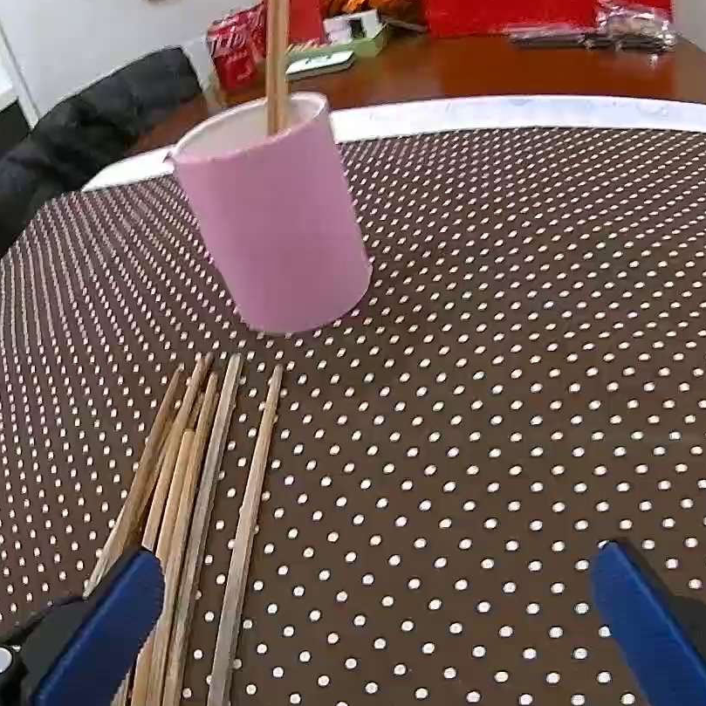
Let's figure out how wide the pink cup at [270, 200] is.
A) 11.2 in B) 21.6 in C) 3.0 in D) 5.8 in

C

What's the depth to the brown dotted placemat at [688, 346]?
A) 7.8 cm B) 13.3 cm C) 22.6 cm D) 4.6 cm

C

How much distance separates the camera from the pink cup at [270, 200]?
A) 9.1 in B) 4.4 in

A

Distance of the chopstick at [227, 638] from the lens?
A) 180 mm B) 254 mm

A

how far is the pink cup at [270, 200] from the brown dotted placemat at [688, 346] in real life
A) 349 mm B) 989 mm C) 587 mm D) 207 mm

D

